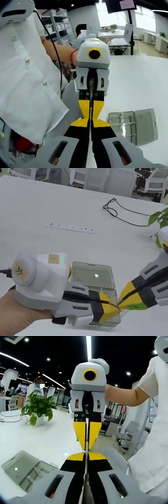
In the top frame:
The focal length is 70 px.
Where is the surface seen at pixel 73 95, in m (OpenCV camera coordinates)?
(-0.045, 0.053, 0.329)

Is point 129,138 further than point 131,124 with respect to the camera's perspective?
No

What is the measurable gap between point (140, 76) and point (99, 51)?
1.549 ft

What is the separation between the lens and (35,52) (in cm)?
16.8

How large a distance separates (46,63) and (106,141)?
24.2 centimetres

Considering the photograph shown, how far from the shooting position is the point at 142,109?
0.271m

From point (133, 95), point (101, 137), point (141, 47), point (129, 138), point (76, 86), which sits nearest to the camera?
point (101, 137)

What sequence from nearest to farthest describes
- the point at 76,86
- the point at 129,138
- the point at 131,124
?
the point at 76,86
the point at 129,138
the point at 131,124

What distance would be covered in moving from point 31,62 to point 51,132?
22.7cm

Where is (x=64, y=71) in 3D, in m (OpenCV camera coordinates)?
(-0.287, -0.182, 1.054)

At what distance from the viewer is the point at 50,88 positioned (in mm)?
206

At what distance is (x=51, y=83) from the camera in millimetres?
223

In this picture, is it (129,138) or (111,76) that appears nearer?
(129,138)

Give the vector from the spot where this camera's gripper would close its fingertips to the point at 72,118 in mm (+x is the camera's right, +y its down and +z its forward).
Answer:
(-67, 80, 163)

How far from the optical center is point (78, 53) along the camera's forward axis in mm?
147

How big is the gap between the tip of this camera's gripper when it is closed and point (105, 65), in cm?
11.8

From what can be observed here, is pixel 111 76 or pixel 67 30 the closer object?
pixel 111 76

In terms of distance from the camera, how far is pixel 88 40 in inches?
5.33

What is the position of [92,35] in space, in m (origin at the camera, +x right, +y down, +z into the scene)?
(0.018, -0.117, 0.149)

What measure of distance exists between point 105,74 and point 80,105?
0.295 ft

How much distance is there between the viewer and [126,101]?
0.335 m

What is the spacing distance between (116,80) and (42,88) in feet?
1.409

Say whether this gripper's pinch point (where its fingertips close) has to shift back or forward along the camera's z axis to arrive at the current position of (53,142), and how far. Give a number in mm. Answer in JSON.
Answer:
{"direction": "back", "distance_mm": 78}

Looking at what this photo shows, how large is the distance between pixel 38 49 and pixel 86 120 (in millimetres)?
229

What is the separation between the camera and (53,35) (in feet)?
5.937

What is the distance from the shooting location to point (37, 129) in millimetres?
153

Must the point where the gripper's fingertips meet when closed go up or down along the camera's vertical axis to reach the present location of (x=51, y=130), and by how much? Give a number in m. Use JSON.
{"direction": "down", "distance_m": 0.091}
